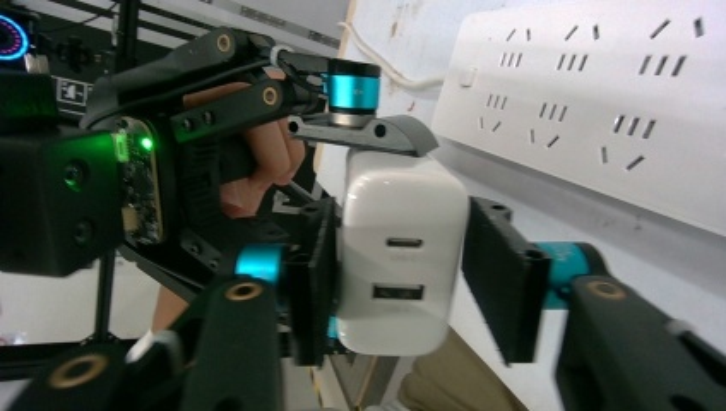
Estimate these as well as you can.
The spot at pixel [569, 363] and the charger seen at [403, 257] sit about 37 millimeters from each other.
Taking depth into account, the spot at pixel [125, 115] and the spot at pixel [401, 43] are 332 millimeters apart.
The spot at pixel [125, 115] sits 127 millimeters from the camera.
